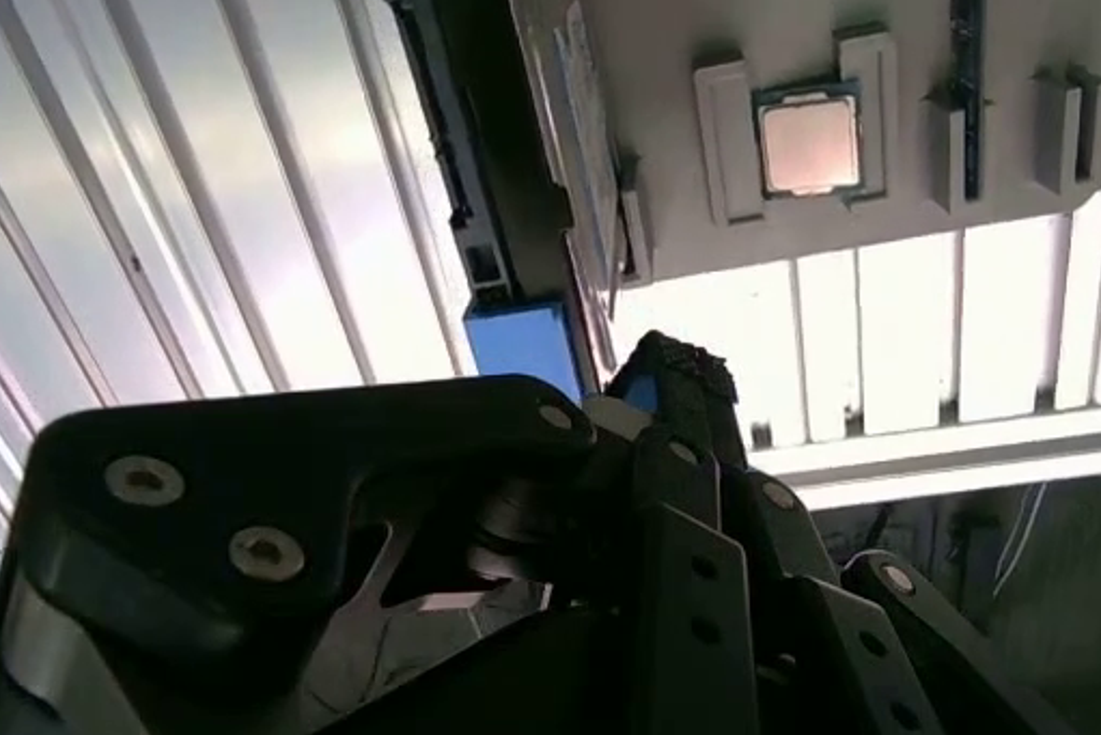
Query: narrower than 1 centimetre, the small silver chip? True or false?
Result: false
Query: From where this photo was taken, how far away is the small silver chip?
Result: 28.7 centimetres
